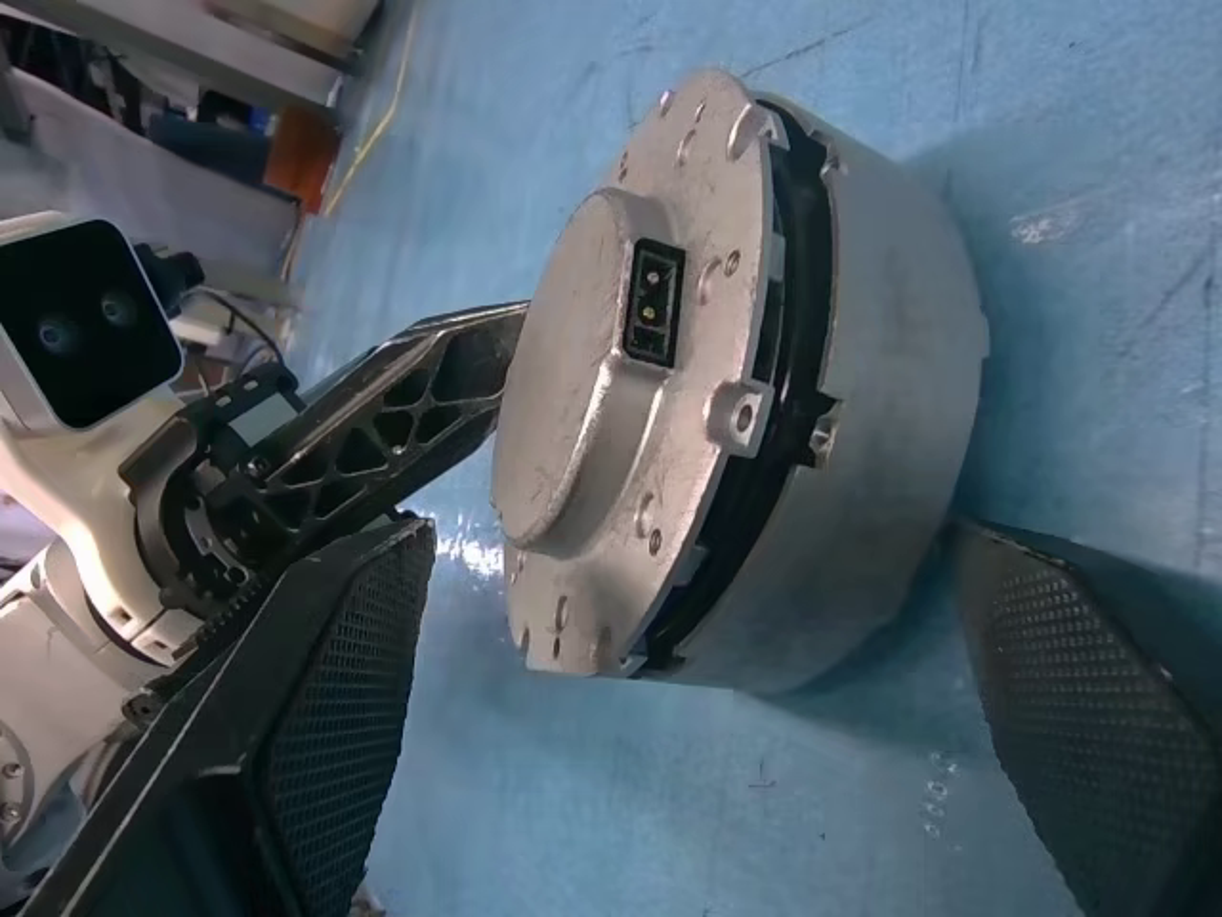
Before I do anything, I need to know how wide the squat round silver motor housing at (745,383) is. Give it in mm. about 68 mm
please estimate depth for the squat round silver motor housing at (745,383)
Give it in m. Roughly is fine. about 0.08 m
